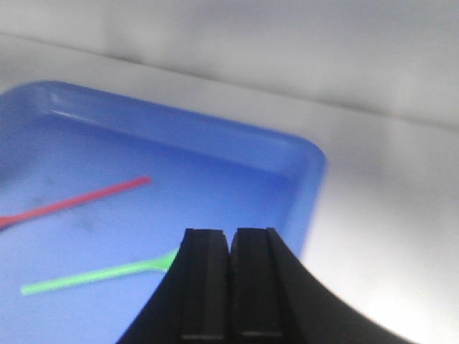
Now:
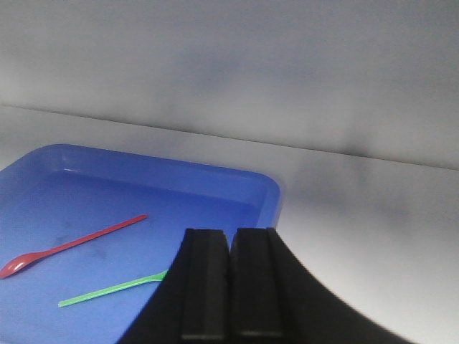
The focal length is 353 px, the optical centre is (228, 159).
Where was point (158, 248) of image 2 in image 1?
[161, 223]
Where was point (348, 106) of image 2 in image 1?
[418, 57]
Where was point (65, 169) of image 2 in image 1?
[55, 112]
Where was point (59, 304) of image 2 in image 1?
[23, 292]
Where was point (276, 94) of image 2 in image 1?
[324, 35]
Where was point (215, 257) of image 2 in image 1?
on the gripper
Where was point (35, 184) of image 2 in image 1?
[17, 128]
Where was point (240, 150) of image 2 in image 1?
[271, 105]
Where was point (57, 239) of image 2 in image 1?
[34, 200]
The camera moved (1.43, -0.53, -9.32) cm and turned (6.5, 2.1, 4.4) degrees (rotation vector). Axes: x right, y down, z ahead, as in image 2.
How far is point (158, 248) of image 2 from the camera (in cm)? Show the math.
In image 1: (161, 223)
Lens distortion: small
Corrected for the turn = (161, 223) rotated by (-6.5, -2.1, -4.4) degrees = (152, 272)
Disparity in y = 272 - 248 = 24 px
Pixels from centre = 272 - 159 = 113 px
Depth = (focal length * move down - pixels from centre * move ahead) / disparity = (353 * (-0.53) - 113 * (-9.32)) / 24 = (-187.09 - (-1053.16)) / 24 = 866.07 / 24 = 36.1 cm
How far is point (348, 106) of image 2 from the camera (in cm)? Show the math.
In image 1: (418, 57)
Lens distortion: small
Corrected for the turn = (418, 57) rotated by (-6.5, -2.1, -4.4) degrees = (390, 88)
Disparity in x = 390 - 348 = 42 px
Pixels from centre = 390 - 228 = 162 px
Depth = (focal length * move right - pixels from centre * move ahead) / disparity = (353 * 1.43 - 162 * (-9.32)) / 42 = (504.79 - (-1509.84)) / 42 = 2014.63 / 42 = 48.0 cm
